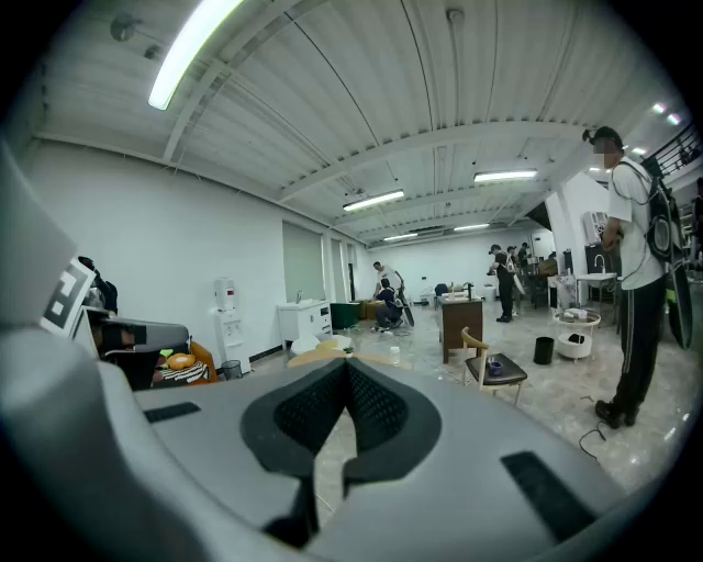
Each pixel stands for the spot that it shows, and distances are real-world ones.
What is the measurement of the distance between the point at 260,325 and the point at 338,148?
9.282 feet

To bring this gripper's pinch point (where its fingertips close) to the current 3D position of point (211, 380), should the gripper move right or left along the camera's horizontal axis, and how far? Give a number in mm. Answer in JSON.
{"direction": "left", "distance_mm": 1302}

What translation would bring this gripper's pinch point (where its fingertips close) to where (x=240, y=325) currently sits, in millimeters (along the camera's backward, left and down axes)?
(-1718, 1406, 564)

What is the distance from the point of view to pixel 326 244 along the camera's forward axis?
4.364m

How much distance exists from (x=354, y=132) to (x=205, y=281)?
2.611 meters

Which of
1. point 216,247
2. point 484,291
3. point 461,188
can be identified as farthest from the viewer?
point 484,291

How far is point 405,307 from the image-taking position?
356.5 centimetres

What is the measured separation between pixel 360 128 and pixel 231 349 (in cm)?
307.9

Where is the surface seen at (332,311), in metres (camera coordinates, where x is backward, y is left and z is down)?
(-3.745, 0.447, 0.792)

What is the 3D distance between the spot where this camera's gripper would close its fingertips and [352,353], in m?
1.335

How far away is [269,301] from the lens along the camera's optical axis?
2582 mm

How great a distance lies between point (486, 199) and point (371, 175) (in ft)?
10.605

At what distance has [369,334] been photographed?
3290 millimetres

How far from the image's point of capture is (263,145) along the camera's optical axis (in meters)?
1.597

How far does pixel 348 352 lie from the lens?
4.292 feet

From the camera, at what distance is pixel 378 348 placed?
2.514 meters

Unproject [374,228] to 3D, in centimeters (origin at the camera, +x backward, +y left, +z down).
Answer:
(-521.7, -71.9, -155.1)

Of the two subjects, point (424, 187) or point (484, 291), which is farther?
point (484, 291)

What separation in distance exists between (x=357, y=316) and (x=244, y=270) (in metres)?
2.985

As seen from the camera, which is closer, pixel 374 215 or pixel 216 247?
pixel 216 247

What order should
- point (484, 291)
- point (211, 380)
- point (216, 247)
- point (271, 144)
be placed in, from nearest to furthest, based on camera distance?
point (211, 380) → point (271, 144) → point (216, 247) → point (484, 291)

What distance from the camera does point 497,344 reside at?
1.858 m

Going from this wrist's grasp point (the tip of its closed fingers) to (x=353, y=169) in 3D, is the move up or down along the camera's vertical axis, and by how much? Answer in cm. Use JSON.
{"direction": "up", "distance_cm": 155.1}

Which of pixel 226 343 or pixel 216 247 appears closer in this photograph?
pixel 226 343

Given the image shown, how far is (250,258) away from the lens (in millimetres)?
2350

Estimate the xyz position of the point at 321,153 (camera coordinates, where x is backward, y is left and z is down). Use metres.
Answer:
(-1.941, 0.416, -1.692)

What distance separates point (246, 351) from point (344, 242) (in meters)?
3.995
